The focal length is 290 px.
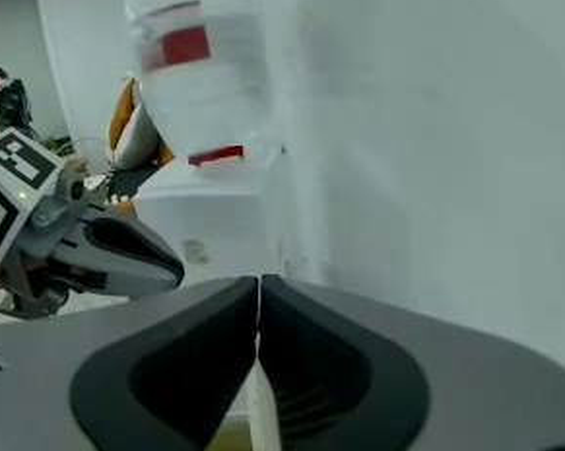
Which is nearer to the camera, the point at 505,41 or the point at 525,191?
the point at 505,41

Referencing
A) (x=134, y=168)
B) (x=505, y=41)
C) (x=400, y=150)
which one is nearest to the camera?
(x=505, y=41)

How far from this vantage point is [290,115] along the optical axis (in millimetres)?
772

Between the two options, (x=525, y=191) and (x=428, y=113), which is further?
(x=428, y=113)

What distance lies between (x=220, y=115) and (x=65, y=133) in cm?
347.2

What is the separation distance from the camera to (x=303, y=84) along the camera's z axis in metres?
0.657

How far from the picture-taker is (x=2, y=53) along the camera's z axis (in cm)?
209.6

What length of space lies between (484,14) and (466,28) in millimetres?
31

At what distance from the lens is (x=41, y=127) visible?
2.670 meters

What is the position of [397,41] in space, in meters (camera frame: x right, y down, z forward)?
(0.194, -0.288, 0.396)

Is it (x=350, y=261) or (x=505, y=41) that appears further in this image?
(x=350, y=261)

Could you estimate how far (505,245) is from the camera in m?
0.409

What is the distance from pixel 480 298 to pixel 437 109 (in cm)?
34.8

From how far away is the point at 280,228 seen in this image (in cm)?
65.1

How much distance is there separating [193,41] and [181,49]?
0.079 feet

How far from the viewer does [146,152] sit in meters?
2.064

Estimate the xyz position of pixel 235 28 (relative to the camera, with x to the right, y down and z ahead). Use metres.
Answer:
(-0.080, -0.329, 0.415)

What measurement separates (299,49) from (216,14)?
10.87 inches

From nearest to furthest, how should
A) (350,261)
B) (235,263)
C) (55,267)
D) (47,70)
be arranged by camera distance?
(55,267), (235,263), (350,261), (47,70)

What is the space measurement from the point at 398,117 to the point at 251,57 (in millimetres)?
289

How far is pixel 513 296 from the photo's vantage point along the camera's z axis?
431 mm

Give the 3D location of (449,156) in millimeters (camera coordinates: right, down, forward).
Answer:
(269, -98, 428)

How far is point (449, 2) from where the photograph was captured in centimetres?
29.3
